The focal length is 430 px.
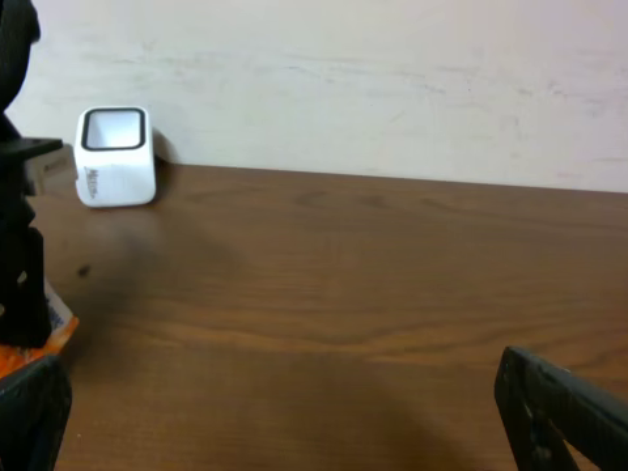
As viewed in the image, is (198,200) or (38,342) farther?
(198,200)

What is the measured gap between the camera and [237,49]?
0.528 metres

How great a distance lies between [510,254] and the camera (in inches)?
18.59

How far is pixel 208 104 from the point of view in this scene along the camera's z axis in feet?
1.845

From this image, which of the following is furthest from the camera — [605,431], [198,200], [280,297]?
[198,200]

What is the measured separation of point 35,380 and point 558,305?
42.6cm

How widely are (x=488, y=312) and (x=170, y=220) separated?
0.333 m

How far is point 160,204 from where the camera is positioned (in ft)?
1.627

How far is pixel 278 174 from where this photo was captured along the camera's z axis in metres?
0.598

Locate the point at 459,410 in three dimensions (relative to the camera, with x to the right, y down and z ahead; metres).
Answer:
(0.096, 0.116, 0.292)

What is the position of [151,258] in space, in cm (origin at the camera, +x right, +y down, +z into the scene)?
(-15.9, 2.2, 40.1)

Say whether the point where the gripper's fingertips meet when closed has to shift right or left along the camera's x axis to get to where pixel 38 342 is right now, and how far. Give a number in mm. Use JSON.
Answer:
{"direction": "left", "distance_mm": 154}

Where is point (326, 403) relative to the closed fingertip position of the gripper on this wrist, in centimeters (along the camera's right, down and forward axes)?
(1.7, 7.7, 18.9)

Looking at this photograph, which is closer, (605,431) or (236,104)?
(605,431)

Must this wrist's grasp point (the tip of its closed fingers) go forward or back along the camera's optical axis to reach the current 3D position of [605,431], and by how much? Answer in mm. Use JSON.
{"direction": "back", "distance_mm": 25}

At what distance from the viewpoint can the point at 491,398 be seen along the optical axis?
0.993 ft

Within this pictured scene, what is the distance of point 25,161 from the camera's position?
0.215 metres

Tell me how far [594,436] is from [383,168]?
1.854 feet

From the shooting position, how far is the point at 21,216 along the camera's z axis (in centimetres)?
19.7

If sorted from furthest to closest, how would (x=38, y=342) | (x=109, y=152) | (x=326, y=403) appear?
(x=109, y=152) > (x=326, y=403) > (x=38, y=342)

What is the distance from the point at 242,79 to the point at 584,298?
452 millimetres

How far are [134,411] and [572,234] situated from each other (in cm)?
50.5

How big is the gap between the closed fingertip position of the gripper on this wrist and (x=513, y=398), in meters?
0.051

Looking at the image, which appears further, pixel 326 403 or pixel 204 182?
pixel 204 182

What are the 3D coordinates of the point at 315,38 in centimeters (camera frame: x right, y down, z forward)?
(0.1, -24.5, 52.7)

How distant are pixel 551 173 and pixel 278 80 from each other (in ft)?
1.341

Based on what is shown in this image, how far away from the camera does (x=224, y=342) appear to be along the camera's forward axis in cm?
31.9
